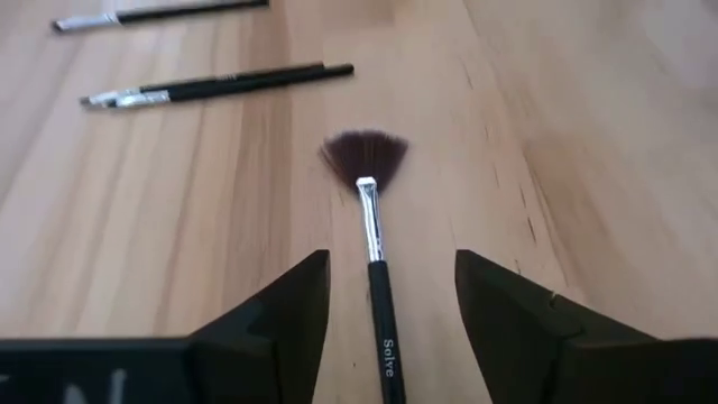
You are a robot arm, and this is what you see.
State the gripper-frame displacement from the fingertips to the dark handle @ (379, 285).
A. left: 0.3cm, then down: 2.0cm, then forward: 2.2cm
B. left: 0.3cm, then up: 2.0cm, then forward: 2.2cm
A
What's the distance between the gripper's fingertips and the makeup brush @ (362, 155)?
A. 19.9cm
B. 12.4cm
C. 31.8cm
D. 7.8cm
D
